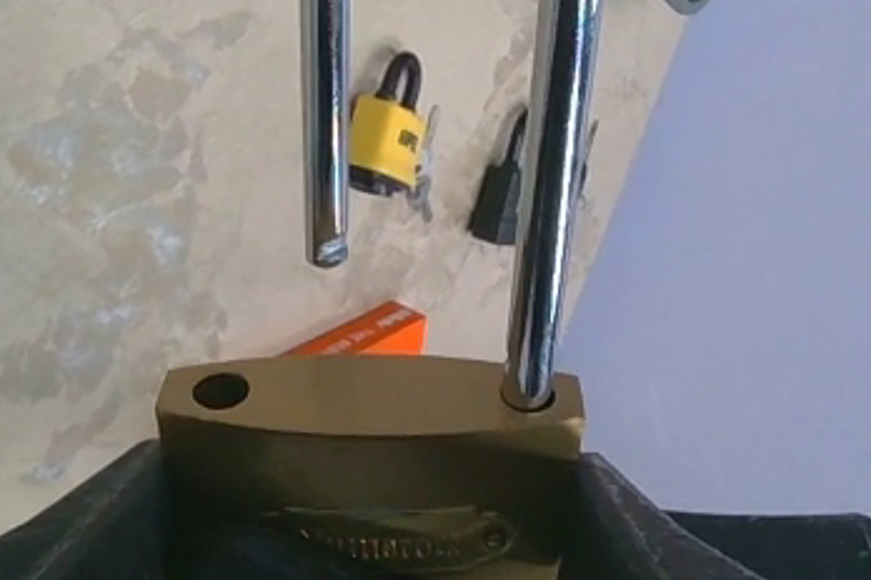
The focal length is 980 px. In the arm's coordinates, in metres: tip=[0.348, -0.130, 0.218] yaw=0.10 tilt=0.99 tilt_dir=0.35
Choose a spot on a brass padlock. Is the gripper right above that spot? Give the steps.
Brass padlock: at (426, 466)
Going straight down, the gripper lands at: (370, 453)
Offset right in the picture ~ -0.008 m (measured parallel to the ground, though from here the point appears right of the landing spot)
Offset up in the picture ~ 0.014 m
Picture right, in the arm's axes = (cos(yaw), sin(yaw)) = (cos(0.10), sin(0.10)) = (0.995, 0.100)
Picture up, in the arm's axes = (-sin(yaw), cos(yaw)) = (-0.100, 0.995)
Move = offset right * picture right + offset up * picture up = -0.008 * (0.995, 0.100) + 0.014 * (-0.100, 0.995) = (-0.009, 0.013) m
New position = tip + move = (0.348, -0.130) + (-0.009, 0.013) = (0.339, -0.117) m
Distance to move = sqrt((-0.009)**2 + 0.013**2) = 0.016 m
Lined up (within 0.02 m)? 0.016 < 0.02, so yes
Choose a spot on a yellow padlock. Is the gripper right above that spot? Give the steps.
Yellow padlock: at (389, 133)
Going straight down, the gripper lands at: (370, 453)
Offset right in the picture ~ 0.252 m
Offset up in the picture ~ -0.103 m (measured parallel to the ground, though from here the point appears above the landing spot)
Picture right, in the arm's axes = (cos(yaw), sin(yaw)) = (cos(0.10), sin(0.10)) = (0.995, 0.100)
Picture up, in the arm's axes = (-sin(yaw), cos(yaw)) = (-0.100, 0.995)
Move = offset right * picture right + offset up * picture up = 0.252 * (0.995, 0.100) + (-0.103) * (-0.100, 0.995) = (0.261, -0.077) m
New position = tip + move = (0.348, -0.130) + (0.261, -0.077) = (0.609, -0.207) m
Distance to move = sqrt(0.261**2 + (-0.077)**2) = 0.272 m
Lined up (within 0.02 m)? 0.272 >= 0.02, so no
